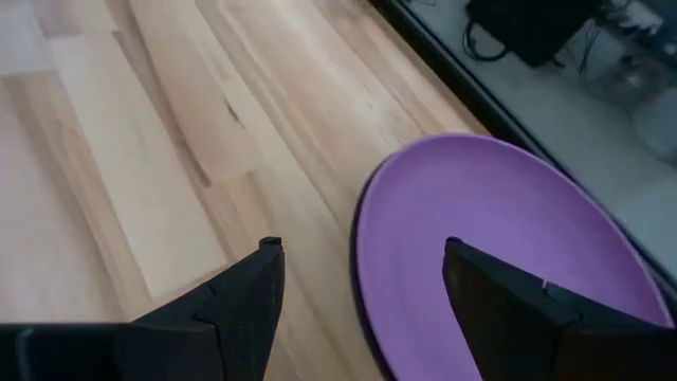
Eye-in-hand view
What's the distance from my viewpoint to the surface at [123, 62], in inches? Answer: 10.0 in
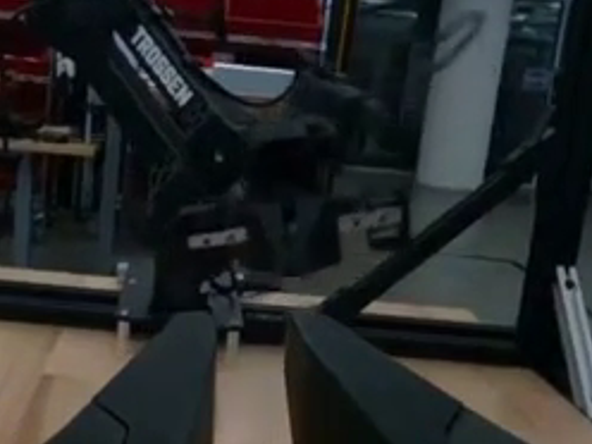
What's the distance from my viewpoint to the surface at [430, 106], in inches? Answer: 205.4 in
